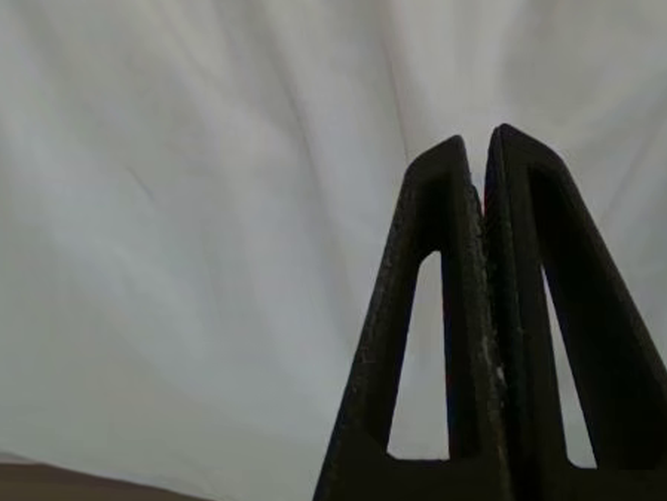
### does the camera sit more than 0.4 m from the hanging duvet at pixel 186,33
Write 1 for yes and 0 for no.
0

### need distance the hanging duvet at pixel 186,33 to the spot at pixel 413,113
0.087 m.

### Quick one: depth of the spot at pixel 226,173?
0.338 m.

### What's the depth of the spot at pixel 241,318 in this frame?
0.336 m.

### How far is the spot at pixel 189,112 from me, looking through this camera?
0.340 m.

### How far into the scene is the spot at pixel 271,443, counting from the camera?
0.344 m.

